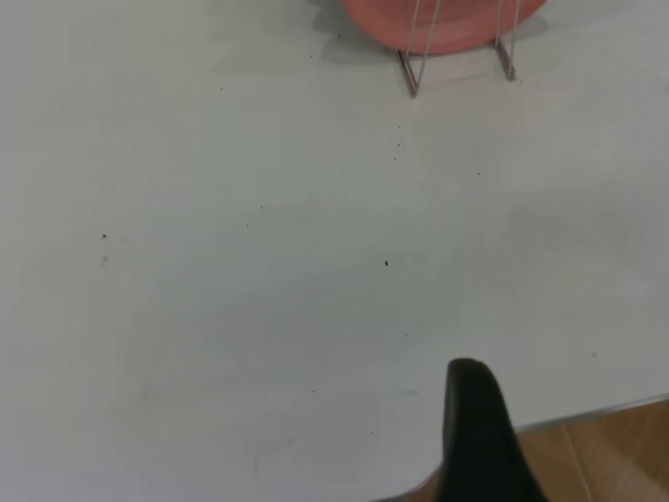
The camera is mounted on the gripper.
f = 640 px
- How far away does the spot at pixel (393, 485) sit from the point where this was shot, in m? Reply in plain English.
- The depth of the spot at pixel (393, 485) is 0.41 m.
- What's the distance to the spot at pixel (32, 485) from the camera position, in m? Reply in plain English.
- From the viewpoint of this photo, the spot at pixel (32, 485) is 0.41 m away.
- How much farther from the camera is the spot at pixel (113, 62) than the spot at pixel (397, 292), in m? Reply in plain English.
- From the camera, the spot at pixel (113, 62) is more distant than the spot at pixel (397, 292) by 0.10 m.
- Give me the depth of the spot at pixel (161, 457). (Unit: m) Reply in plain English.
- The camera is separated from the spot at pixel (161, 457) by 0.42 m.
- Check whether the distance from the camera to the spot at pixel (329, 82) exceeds 0.73 m. Return a boolean.
- False
